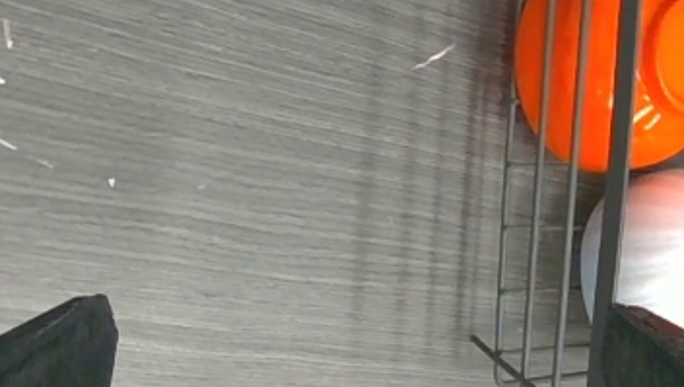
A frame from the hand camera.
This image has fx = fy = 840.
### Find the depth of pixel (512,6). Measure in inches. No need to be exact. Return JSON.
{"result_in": 16}

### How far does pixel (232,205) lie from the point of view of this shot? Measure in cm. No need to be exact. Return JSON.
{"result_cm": 36}

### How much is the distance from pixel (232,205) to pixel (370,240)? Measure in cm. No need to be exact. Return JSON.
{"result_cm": 7}

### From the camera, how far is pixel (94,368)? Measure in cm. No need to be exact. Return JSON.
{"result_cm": 14}

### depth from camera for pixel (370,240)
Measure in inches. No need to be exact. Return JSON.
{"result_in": 15}

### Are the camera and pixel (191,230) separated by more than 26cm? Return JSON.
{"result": true}

